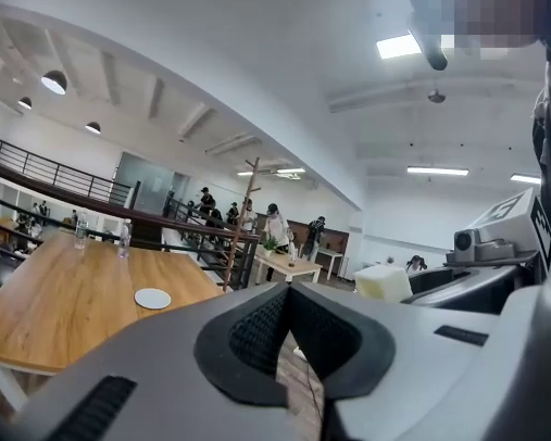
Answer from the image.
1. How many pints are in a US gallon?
There are 8 US pints in a US gallon.
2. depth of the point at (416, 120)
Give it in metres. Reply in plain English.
The camera's distance to the point at (416, 120) comes out to 1.79 m.
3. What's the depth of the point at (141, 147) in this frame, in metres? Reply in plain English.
Seen from the camera, the point at (141, 147) lies at a depth of 4.41 m.
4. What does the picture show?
It shows a robot gripper's view of a spacious indoor room with wooden tables, railings and people in the background.
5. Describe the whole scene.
A wide-angle view shows a large, bright room with white walls, ceiling lights and dark railings. A wooden table with clear bottles and a white round object on it is on the left, and grey and black gripper parts fill the foreground. Several people are in the background near another table with a plant.
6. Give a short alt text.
Gripper view of a large, bright room
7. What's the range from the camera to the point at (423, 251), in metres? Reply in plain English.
The distance from the camera to the point at (423, 251) is 2.94 m.
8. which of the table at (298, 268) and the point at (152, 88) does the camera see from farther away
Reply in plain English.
Of the table at (298, 268) and the point at (152, 88), the more remote from the camera is the point at (152, 88).
